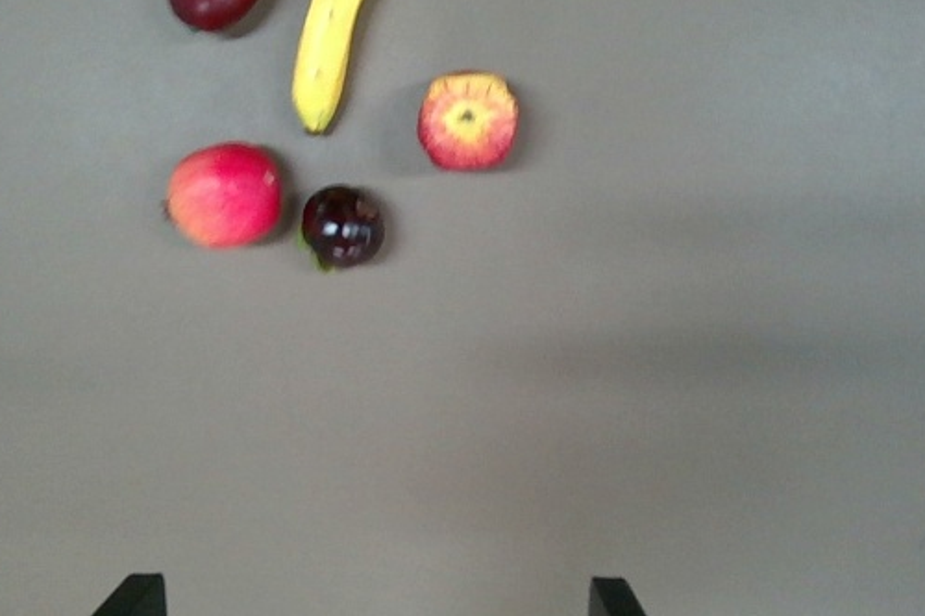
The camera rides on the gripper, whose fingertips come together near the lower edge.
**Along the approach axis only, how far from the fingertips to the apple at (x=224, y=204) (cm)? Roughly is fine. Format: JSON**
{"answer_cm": 34}

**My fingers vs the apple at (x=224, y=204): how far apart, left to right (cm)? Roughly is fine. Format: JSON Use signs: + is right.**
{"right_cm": -13}

